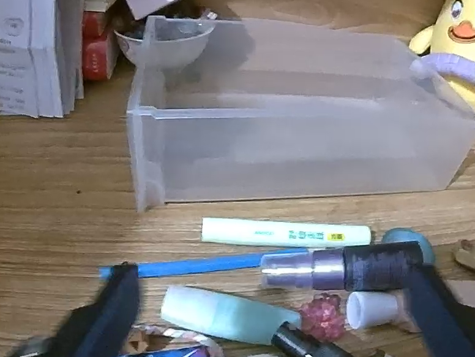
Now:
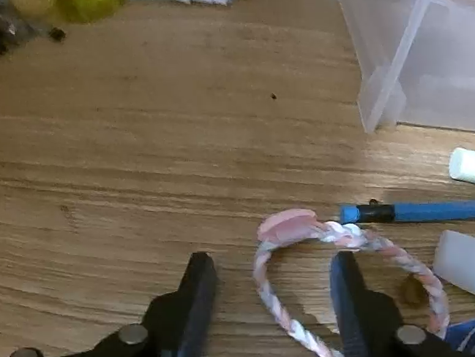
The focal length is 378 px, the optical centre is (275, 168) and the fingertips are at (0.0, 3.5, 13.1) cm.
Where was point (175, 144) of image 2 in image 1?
[5, 229]
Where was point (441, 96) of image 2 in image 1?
[204, 177]
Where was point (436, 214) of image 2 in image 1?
[174, 270]
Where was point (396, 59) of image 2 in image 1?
[134, 160]
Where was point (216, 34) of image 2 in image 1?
[51, 144]
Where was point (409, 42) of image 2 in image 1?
[140, 145]
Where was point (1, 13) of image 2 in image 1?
out of view
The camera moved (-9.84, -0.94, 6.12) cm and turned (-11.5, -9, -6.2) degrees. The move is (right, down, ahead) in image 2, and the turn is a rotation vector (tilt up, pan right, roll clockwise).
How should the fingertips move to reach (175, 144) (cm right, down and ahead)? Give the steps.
Same point in image 1: (5, 229)
Lens distortion: too large to triangulate
Estimated depth ~ 16.6 cm
Right of the camera = (x - centre x) * depth / focal length = (175 - 275) * 16.6 / 378 = -4.4 cm
Down from the camera = (y - centre y) * depth / focal length = (144 - 168) * 16.6 / 378 = -1.1 cm
From the fingertips = (right, down, depth) - fingertips = (-4.4, -1.1, 16.6) - (0.0, 3.5, 13.1) = (-4.4, -4.6, 3.5) cm
Is that point where the fingertips would close? no
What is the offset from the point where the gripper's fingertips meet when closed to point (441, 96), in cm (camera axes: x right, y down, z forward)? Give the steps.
Same point in image 1: (204, 177)
Lens distortion: too large to triangulate
Estimated depth ~ 17.1 cm
Right of the camera ~ 8.2 cm
Down from the camera ~ -3.5 cm
From the fingertips = (right, down, depth) - fingertips = (8.2, -3.5, 17.1) - (0.0, 3.5, 13.1) = (8.2, -7.0, 4.0) cm
Is that point where the fingertips would close? no
